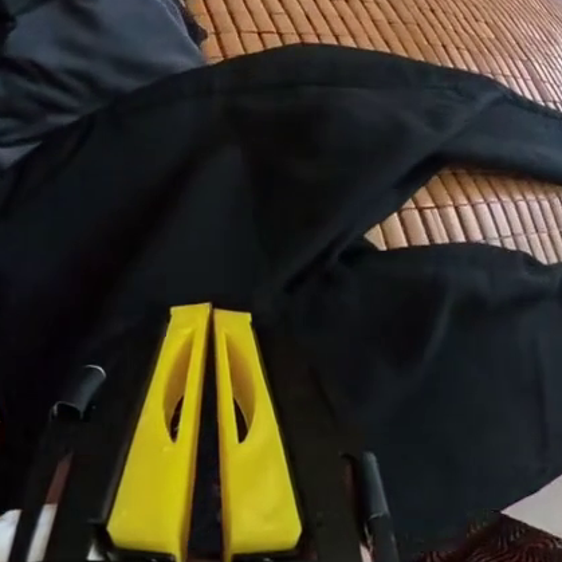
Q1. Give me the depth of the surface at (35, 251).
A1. about 25.8 centimetres

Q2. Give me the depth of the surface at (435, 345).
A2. about 32.6 centimetres

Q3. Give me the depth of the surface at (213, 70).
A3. about 33.8 centimetres

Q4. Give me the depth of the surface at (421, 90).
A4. about 42.0 centimetres

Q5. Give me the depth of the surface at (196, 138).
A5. about 32.4 centimetres

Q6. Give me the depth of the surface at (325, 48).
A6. about 39.0 centimetres

